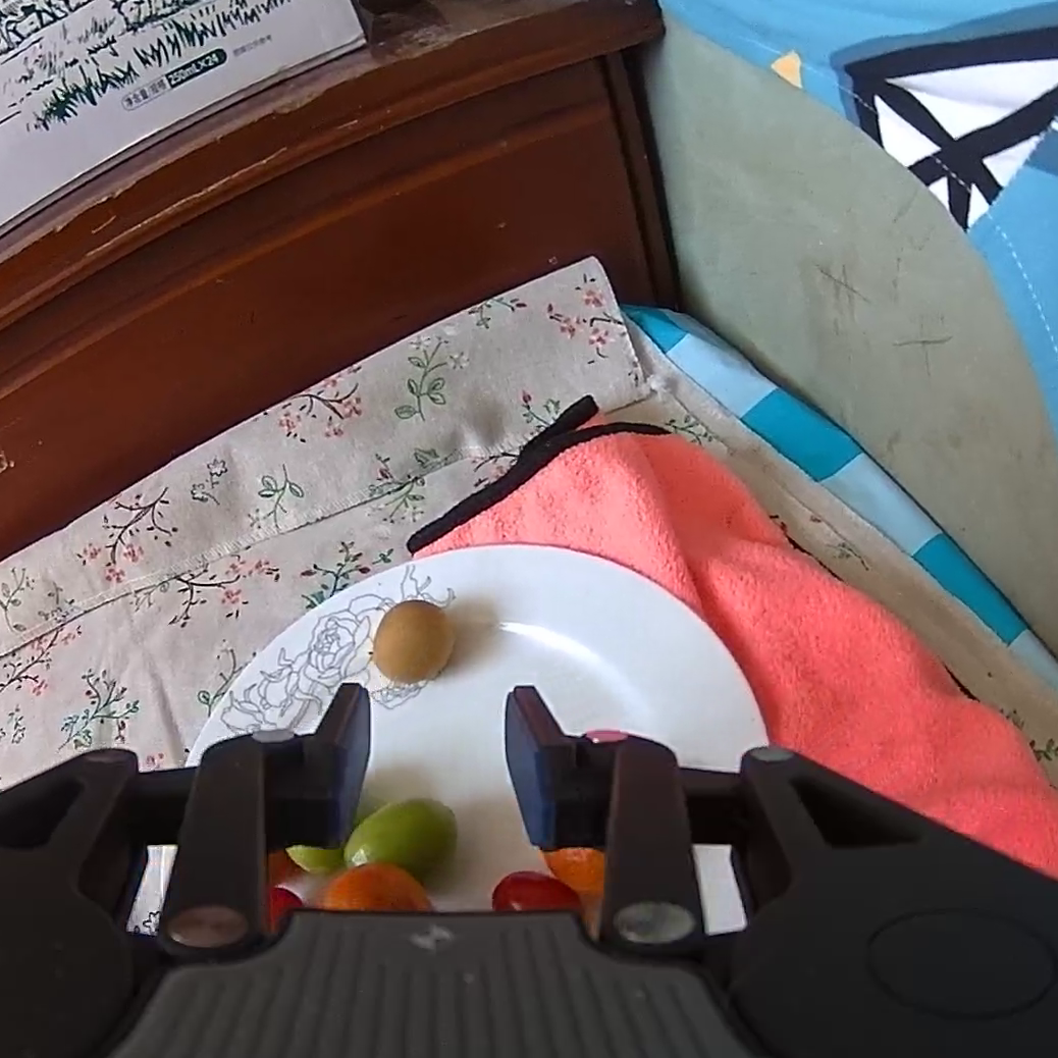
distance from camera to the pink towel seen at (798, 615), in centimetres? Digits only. 21.5
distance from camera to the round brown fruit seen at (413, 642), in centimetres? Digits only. 25.2
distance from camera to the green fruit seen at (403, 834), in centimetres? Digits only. 20.4
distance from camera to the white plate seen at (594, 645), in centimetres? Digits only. 24.1
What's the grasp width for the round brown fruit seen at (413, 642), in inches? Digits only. 1.1
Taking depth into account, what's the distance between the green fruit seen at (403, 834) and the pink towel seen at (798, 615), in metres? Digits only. 0.136
